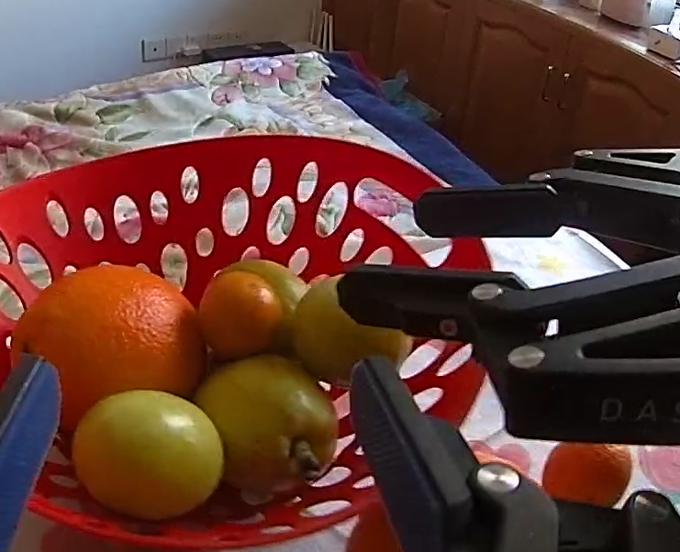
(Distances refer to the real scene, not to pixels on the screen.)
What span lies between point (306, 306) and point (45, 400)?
14.1cm

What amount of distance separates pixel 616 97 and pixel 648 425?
1392 millimetres

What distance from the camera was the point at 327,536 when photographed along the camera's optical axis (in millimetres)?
234

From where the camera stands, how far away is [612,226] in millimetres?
178

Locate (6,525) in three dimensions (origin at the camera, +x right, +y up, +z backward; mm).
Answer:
(-51, -43, -74)

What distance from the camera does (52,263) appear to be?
0.868ft

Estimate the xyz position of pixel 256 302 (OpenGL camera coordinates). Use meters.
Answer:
(-0.034, -0.011, -0.232)

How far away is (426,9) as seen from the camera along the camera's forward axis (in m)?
1.683

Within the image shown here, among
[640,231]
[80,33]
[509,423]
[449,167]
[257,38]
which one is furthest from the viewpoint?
[257,38]

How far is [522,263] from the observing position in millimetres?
413

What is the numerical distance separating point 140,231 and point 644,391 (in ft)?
0.894

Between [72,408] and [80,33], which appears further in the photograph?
[80,33]

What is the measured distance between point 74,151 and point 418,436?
101.4 cm

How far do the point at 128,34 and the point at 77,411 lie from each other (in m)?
1.926

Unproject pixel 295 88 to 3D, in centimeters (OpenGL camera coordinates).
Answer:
(-9.5, 43.1, -125.1)

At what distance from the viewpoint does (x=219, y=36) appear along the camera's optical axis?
198.1 centimetres

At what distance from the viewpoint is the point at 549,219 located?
18.5 cm

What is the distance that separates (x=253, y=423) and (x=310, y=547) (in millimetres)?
72

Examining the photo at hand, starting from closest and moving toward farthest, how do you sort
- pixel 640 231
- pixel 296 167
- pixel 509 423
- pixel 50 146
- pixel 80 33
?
pixel 509 423
pixel 640 231
pixel 296 167
pixel 50 146
pixel 80 33

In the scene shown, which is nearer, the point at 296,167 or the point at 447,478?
the point at 447,478

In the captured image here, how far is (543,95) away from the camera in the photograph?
1438 millimetres

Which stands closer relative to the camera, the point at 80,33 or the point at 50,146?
the point at 50,146

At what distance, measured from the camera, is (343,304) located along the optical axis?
164mm
